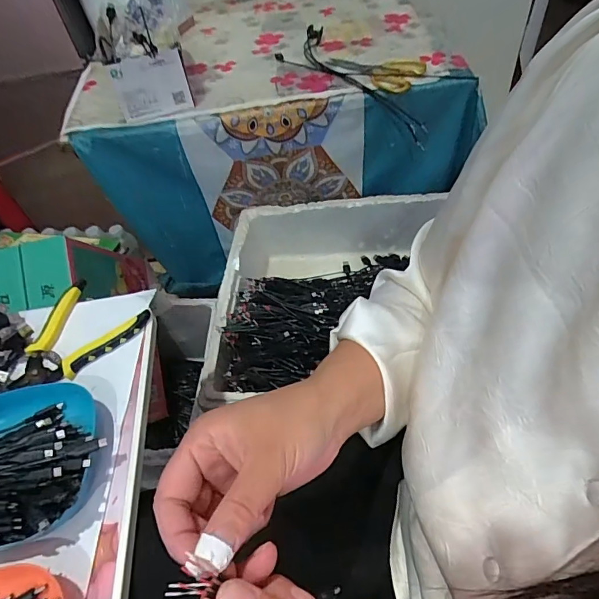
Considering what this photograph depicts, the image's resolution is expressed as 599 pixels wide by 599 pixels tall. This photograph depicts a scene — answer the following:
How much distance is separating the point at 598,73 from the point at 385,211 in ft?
2.21

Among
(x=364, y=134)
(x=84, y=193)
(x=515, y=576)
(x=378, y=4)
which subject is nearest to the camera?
(x=515, y=576)

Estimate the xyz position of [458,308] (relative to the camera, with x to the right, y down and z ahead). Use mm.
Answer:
(102, 6, 278)

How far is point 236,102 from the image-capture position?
2.504ft

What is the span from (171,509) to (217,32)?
1032 millimetres

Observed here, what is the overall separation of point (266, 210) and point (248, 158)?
12.3cm

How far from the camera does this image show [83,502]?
0.37m

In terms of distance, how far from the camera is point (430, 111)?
0.79m

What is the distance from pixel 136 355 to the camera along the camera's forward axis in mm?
460

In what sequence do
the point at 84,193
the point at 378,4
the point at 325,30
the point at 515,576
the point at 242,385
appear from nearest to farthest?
the point at 515,576 < the point at 242,385 < the point at 325,30 < the point at 378,4 < the point at 84,193

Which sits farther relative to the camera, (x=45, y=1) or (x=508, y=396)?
(x=45, y=1)

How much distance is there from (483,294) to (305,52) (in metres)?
0.77

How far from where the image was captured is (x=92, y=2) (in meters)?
0.93

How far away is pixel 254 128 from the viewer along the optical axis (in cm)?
76.0

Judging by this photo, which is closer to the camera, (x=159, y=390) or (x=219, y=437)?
(x=219, y=437)

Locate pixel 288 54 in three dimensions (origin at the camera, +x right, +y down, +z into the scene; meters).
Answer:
(-0.021, -0.487, 0.881)

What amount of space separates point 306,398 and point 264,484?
0.200ft

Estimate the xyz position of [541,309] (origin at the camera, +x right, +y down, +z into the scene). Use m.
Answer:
(0.128, 0.006, 0.227)

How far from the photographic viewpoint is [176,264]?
3.160 feet

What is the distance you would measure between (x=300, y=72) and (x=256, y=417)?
0.74 m

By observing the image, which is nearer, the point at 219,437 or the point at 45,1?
the point at 219,437

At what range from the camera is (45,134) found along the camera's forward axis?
104.4 cm

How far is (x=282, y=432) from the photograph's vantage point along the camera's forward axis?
24.6 cm
